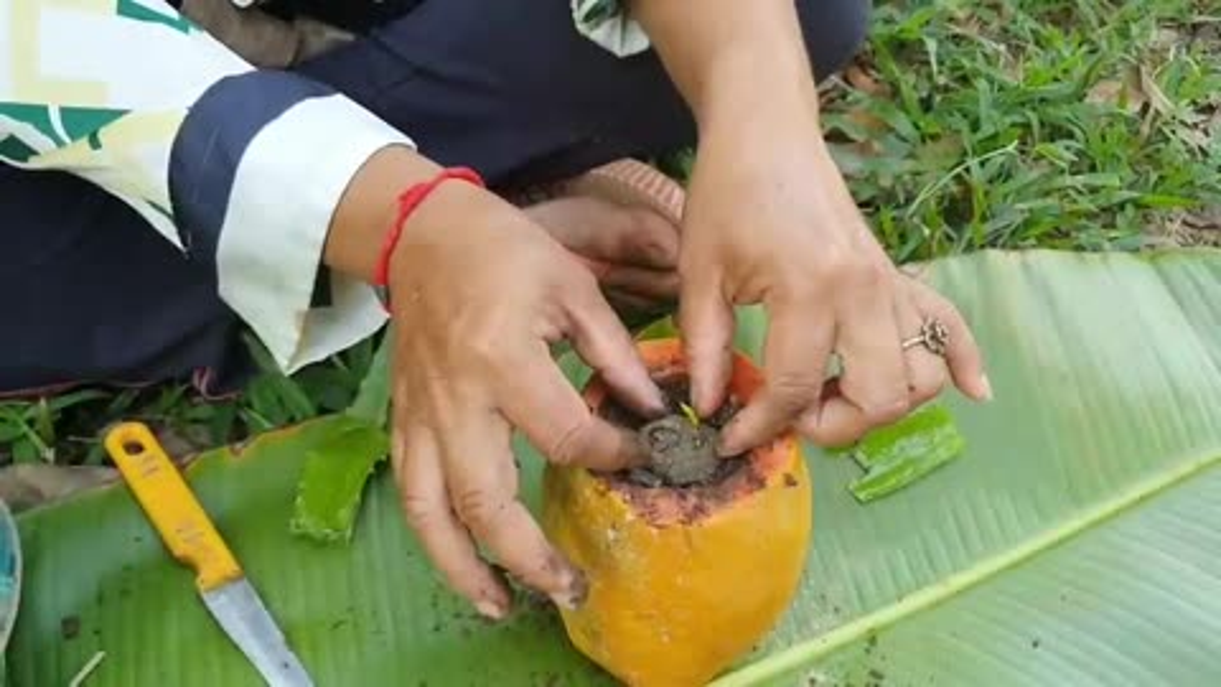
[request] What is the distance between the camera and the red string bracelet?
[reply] 108.1 centimeters.
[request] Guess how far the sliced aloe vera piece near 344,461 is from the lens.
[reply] 129.4 centimeters.
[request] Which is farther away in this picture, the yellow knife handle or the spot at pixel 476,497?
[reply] The yellow knife handle.
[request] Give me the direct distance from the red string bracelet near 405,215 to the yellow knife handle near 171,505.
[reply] 25.3 centimeters.
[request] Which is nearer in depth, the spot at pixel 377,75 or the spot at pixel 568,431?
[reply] The spot at pixel 568,431.
